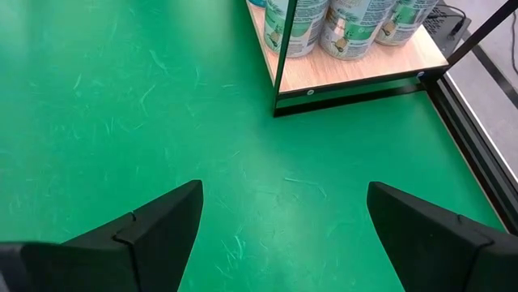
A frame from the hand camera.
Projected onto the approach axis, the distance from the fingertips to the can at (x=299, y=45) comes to 0.186 metres.
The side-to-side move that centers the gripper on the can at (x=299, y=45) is 0.028 metres to the right.
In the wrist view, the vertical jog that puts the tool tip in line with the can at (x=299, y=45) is 0.059 metres up.
